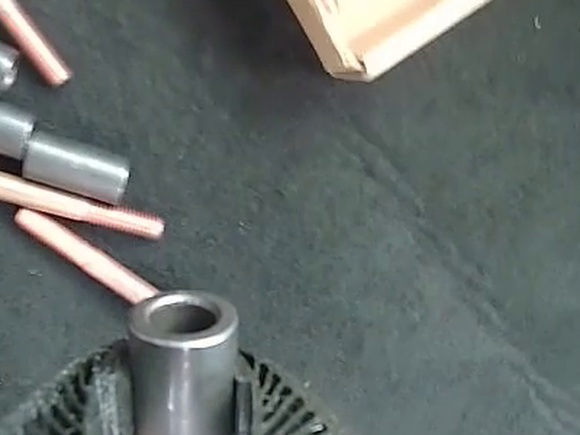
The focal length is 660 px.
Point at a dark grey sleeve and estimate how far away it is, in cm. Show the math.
Position in the image: (183, 422)
Edge pixels: (134, 402), (234, 398)
Span in pixels = sqrt((234 - 134)^2 + (402 - 398)^2) = 100 px
Real span ≈ 1.8 cm
Depth = focal length * real span / span in pixels = 660 * 1.8 / 100 = 11.9 cm
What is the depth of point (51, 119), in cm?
24.3
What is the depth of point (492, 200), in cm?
26.6
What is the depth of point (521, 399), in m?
0.29
